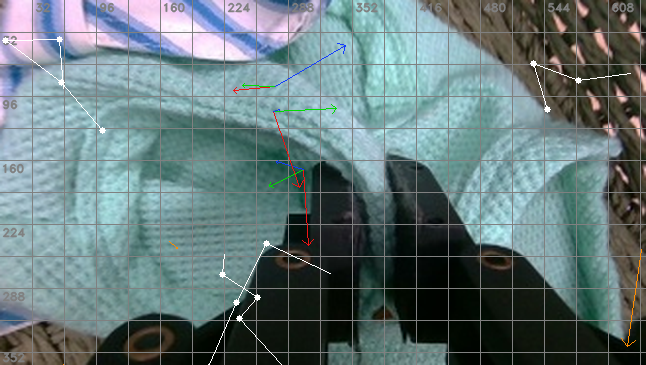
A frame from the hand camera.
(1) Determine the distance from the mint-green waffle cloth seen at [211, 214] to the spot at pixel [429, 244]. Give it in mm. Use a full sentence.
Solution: The actual distance between the mint-green waffle cloth seen at [211, 214] and the spot at pixel [429, 244] is close to 52 millimeters.
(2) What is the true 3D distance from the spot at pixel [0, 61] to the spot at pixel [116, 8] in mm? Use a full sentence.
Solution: The spot at pixel [0, 61] and the spot at pixel [116, 8] sit about 29 millimeters from each other.
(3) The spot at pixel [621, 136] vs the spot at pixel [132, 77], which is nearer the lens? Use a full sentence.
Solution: Between the spot at pixel [621, 136] and the spot at pixel [132, 77], the lens is nearest to the spot at pixel [132, 77].
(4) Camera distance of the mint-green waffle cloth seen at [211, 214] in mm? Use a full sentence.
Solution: The mint-green waffle cloth seen at [211, 214] has a depth from the camera of 100 millimeters.
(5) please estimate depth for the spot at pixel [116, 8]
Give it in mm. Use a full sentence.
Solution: The z-distance from the camera to the spot at pixel [116, 8] is 87 millimeters.
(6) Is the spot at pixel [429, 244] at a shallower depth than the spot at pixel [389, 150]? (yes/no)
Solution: yes
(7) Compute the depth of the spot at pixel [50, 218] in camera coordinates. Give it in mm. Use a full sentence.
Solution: The camera is separated from the spot at pixel [50, 218] by 92 millimeters.
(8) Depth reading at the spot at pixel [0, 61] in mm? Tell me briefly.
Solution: The depth of the spot at pixel [0, 61] is 91 millimeters.
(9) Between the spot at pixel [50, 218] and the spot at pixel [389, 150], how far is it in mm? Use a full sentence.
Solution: The real-world distance between the spot at pixel [389, 150] and the spot at pixel [50, 218] is approximately 78 millimeters.
